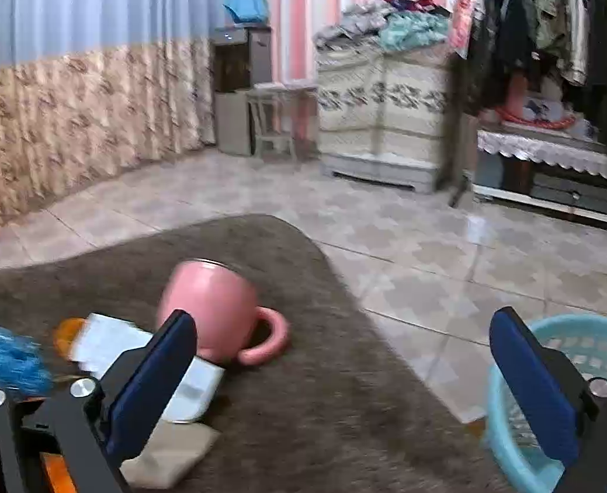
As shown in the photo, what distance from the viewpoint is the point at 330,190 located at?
2.032 m

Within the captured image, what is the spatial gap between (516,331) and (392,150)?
6.392 ft

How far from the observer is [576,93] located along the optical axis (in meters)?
1.418

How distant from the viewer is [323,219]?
170.1 centimetres

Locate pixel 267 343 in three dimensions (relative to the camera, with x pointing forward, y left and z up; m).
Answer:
(0.282, 0.029, -0.078)

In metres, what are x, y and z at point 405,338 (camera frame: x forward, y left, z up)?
(0.988, -0.286, -0.269)

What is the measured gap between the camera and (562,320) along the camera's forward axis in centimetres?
29.3

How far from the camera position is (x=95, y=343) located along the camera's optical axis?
258 millimetres

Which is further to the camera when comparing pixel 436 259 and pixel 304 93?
pixel 304 93

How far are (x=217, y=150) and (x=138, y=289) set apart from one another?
9.039ft

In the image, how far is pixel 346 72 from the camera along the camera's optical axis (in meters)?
1.842

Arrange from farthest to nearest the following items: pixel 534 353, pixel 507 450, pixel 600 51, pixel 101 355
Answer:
pixel 600 51, pixel 101 355, pixel 507 450, pixel 534 353

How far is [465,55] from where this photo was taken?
142.9 cm

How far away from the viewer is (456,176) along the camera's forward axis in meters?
2.013

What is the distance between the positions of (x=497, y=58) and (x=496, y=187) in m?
0.712

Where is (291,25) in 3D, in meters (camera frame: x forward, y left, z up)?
(2.383, 0.125, 1.669)

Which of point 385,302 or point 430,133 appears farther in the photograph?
point 430,133

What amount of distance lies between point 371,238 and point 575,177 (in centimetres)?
114.9

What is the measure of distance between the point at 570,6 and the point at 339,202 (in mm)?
1583

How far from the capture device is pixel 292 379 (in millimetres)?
266

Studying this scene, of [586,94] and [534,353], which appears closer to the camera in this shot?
[534,353]

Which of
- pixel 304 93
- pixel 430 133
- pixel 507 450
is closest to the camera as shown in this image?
pixel 507 450

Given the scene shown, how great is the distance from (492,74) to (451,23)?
1.078 feet
